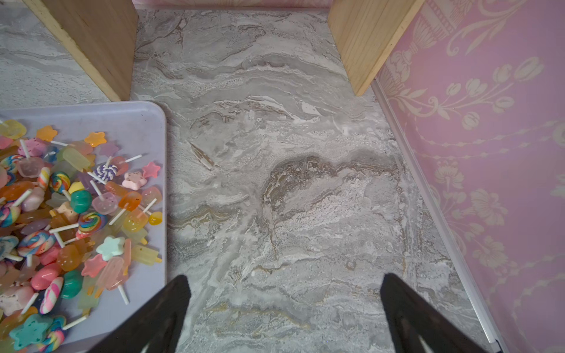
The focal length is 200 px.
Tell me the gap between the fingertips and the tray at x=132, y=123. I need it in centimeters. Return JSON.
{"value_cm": 30.6}
